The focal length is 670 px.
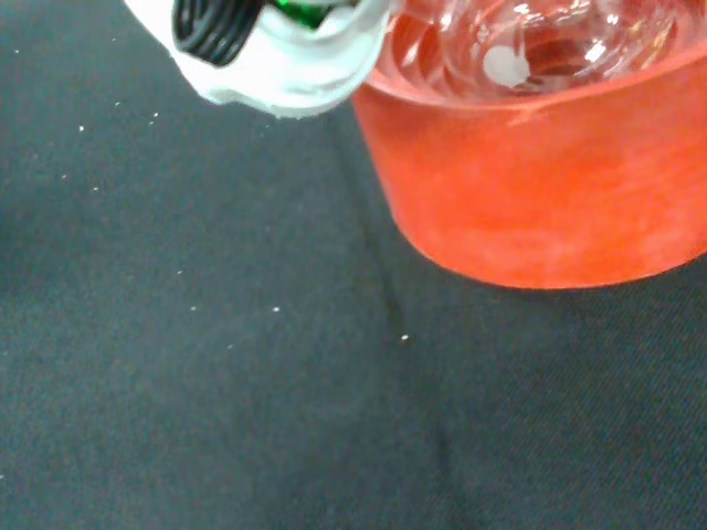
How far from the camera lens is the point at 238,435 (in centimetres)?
14.9

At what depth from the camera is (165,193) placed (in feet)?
0.691

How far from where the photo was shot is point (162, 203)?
20.8 cm

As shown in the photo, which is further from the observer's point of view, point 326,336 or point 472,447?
point 326,336

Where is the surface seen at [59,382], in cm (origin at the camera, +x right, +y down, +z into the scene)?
(-7.6, 3.0, 17.4)

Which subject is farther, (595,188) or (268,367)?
(268,367)

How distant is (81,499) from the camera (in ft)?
0.493

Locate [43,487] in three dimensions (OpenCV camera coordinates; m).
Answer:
(-0.071, 0.051, 0.155)

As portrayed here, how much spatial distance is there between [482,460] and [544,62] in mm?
85

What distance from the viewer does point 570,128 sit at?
0.372 ft

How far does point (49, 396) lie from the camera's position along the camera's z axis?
0.172 m

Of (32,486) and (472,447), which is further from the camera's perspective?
(32,486)

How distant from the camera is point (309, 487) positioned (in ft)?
0.448

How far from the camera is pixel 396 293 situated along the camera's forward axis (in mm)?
161

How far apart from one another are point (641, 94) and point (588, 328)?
52mm

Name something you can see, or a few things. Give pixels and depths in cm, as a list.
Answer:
- flask [519,44]: 14.7 cm
- stand [530,177]: 12.3 cm

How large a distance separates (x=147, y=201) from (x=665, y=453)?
0.522ft

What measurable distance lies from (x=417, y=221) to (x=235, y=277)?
0.177 feet
